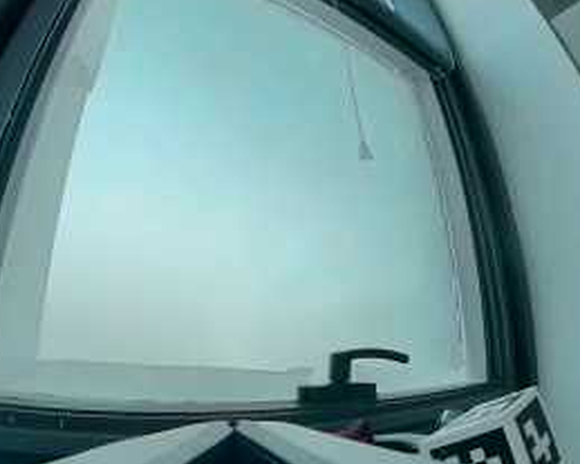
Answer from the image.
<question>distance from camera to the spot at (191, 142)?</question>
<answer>413 millimeters.</answer>
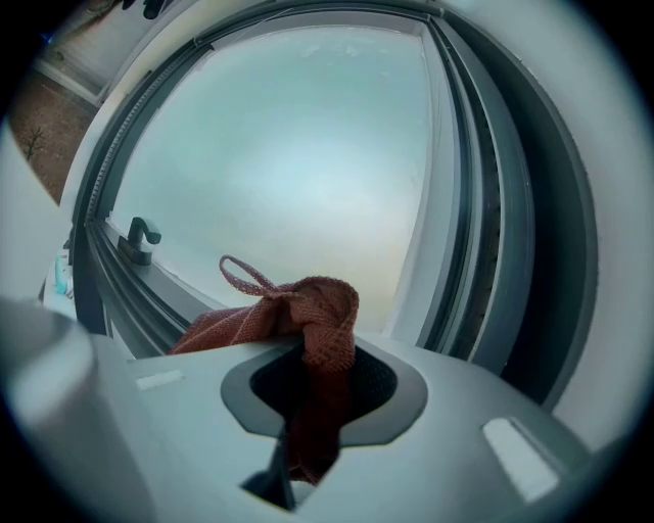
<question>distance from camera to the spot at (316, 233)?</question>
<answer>147 millimeters.</answer>
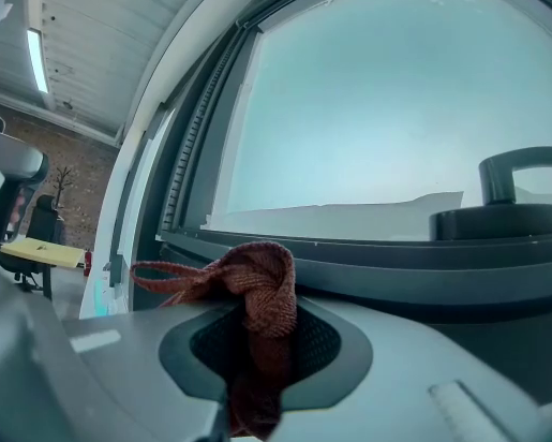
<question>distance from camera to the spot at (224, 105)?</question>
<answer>319 millimeters.</answer>
